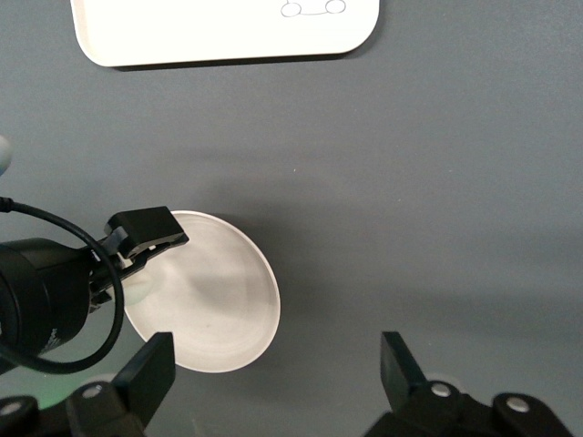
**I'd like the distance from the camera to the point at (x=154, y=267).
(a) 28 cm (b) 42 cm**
b

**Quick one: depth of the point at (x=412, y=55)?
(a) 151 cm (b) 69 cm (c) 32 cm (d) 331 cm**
c

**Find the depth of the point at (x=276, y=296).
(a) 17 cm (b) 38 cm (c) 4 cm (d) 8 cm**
b

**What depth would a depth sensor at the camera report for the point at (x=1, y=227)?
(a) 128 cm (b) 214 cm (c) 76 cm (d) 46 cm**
d

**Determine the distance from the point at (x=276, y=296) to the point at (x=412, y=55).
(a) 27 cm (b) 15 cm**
a

